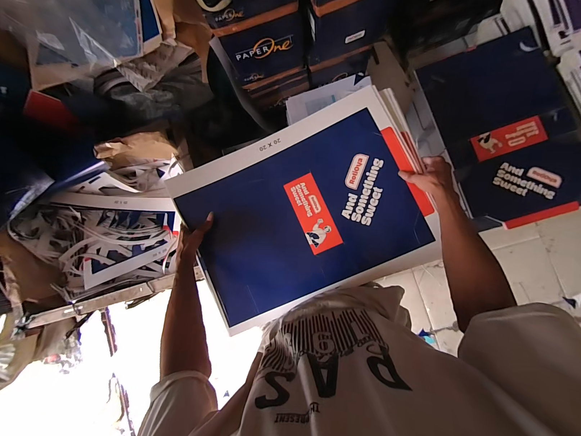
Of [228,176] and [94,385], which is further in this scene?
[94,385]

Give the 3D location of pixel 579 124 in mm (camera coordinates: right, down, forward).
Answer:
(886, -285, 784)

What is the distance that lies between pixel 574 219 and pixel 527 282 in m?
0.357

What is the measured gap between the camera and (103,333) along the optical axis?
1.577 m

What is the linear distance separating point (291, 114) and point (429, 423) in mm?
1052

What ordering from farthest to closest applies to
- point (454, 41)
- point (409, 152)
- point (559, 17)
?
point (454, 41) → point (559, 17) → point (409, 152)

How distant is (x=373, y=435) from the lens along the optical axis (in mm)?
190

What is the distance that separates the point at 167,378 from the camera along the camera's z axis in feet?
1.150

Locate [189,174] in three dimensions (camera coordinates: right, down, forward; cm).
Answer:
(-28.8, -12.5, 72.9)

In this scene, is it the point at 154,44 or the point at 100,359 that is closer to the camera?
the point at 154,44

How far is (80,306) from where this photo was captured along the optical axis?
91.7 centimetres

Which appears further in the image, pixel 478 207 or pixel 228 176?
pixel 478 207

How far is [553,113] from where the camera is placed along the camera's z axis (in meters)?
0.795

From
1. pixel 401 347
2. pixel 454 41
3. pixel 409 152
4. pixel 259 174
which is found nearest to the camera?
pixel 401 347

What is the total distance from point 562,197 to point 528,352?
31.60 inches

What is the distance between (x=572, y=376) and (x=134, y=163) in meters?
1.259

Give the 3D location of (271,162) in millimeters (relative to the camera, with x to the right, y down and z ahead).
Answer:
(-51, -151, 696)

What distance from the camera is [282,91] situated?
98.8cm

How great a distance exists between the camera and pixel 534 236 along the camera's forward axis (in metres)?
1.221

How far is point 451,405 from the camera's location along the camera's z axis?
21.5 cm

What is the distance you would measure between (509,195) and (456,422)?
0.841 metres

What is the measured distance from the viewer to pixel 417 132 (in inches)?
39.09

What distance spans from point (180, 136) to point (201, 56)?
27.3cm
